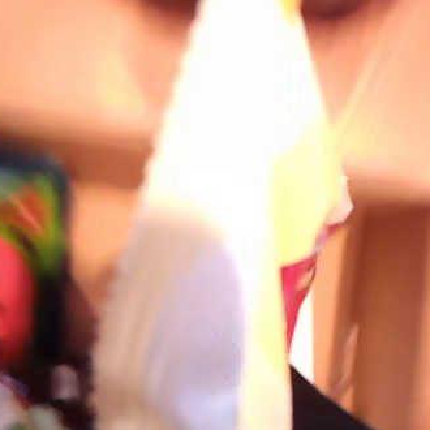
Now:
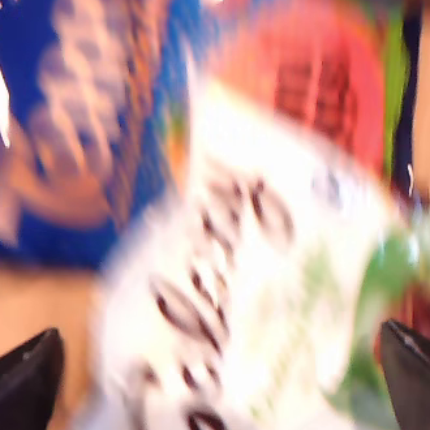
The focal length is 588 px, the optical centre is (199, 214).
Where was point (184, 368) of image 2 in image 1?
out of view
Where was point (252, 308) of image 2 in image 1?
out of view
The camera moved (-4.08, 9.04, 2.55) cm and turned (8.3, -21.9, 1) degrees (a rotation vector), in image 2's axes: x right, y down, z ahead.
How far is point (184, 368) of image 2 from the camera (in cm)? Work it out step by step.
Same point in image 1: out of view, so can't triangulate
Depth by eye ≈ 13.4 cm
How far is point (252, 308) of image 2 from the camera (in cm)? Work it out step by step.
Same point in image 1: out of view, so can't triangulate
Depth by eye ≈ 13.9 cm
